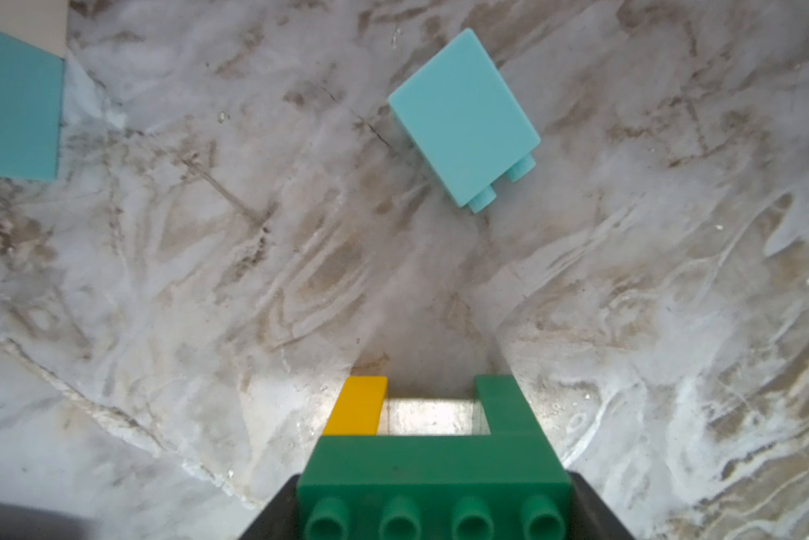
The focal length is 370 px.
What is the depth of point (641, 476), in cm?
14.8
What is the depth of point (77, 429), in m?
0.143
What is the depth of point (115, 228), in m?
0.132
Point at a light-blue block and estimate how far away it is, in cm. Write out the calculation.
Location: (456, 108)
Endpoints: (423, 154), (511, 93)
Span in the image = √((511 − 423)² + (154 − 93)²) = 107 px
Actual span ≈ 3.1 cm
Distance from the camera = focal length × actual span ÷ span in the image = 370 × 3.1 ÷ 107 = 10.7 cm
